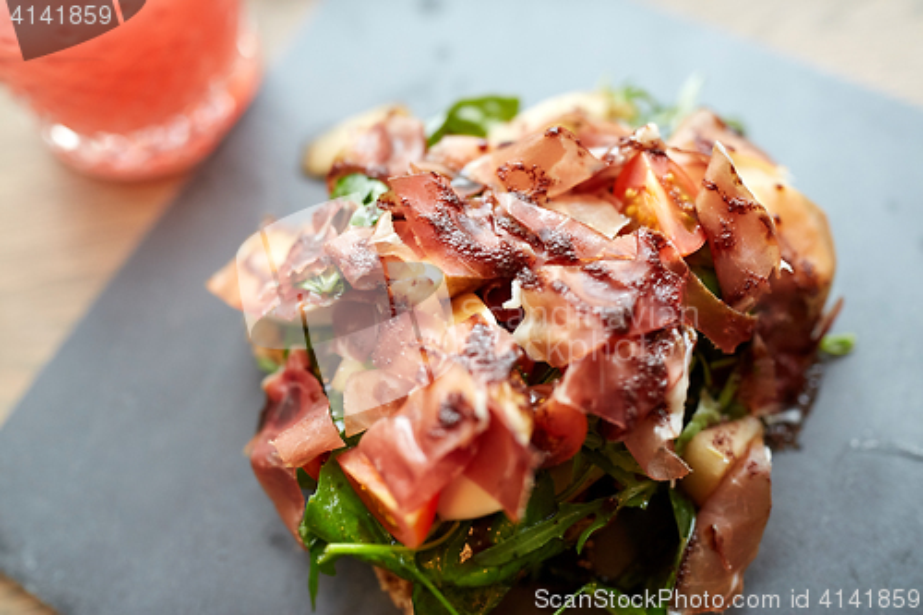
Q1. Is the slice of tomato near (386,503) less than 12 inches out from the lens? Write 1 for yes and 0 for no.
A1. 1

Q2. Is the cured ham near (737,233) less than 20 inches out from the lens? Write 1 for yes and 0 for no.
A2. 1

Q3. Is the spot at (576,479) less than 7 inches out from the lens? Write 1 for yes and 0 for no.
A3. 0

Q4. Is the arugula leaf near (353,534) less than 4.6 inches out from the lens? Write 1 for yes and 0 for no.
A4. 0

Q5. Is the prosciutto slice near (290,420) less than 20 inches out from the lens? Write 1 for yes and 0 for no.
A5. 1

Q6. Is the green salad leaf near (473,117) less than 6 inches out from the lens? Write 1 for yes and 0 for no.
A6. 0

